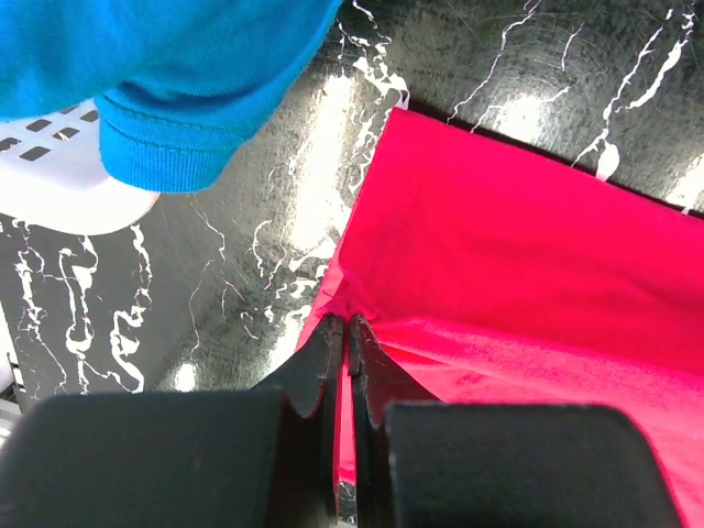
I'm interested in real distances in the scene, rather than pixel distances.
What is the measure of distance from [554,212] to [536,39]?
81mm

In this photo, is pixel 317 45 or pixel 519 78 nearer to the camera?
pixel 317 45

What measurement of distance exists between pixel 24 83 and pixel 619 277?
0.798 ft

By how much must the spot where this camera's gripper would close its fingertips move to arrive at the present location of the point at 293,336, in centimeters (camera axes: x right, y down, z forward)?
(-3.8, 2.6, 13.5)

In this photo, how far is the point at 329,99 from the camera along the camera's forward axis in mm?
201

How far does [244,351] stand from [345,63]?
7.85 inches

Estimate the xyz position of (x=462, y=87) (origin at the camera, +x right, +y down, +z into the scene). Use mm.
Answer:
(48, -79, 187)

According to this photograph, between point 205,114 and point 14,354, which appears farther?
point 14,354

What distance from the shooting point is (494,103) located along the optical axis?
188 mm

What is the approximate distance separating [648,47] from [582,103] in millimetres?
29

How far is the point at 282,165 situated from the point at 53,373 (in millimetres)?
294

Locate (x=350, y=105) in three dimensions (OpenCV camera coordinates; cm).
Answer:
(-0.2, -7.6, 20.0)

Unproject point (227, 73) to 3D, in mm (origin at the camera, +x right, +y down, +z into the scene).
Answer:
(-30, -47, 102)

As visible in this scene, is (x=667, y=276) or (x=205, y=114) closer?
(x=205, y=114)

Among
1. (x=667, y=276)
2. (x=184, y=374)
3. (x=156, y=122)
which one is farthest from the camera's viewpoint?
(x=184, y=374)

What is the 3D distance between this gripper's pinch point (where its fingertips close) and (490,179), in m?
0.11

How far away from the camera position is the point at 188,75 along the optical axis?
9.7 centimetres

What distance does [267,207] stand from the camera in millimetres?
237

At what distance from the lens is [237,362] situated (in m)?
0.31

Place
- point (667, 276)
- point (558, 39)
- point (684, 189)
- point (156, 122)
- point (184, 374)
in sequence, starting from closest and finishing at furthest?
point (156, 122) < point (558, 39) < point (684, 189) < point (667, 276) < point (184, 374)

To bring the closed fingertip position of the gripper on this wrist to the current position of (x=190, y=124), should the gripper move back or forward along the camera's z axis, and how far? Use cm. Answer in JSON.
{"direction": "back", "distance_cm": 4.6}

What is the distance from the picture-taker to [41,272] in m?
0.30

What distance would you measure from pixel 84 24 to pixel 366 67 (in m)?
0.14

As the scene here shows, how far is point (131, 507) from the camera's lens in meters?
0.03

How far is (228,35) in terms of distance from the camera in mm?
92

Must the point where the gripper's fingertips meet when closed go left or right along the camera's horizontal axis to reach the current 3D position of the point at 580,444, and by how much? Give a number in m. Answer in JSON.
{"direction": "right", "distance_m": 0.019}

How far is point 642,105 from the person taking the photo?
0.18 m
